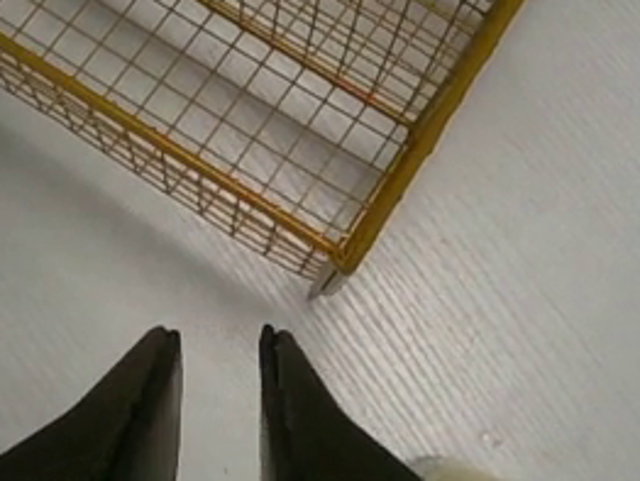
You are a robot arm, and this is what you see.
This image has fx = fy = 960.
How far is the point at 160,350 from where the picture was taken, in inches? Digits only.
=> 5
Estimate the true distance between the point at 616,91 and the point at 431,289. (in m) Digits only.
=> 0.11
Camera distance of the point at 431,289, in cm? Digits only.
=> 37
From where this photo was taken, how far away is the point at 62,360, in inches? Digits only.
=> 14
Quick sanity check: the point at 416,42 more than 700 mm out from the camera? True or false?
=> False.
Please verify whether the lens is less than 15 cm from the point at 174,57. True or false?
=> False.
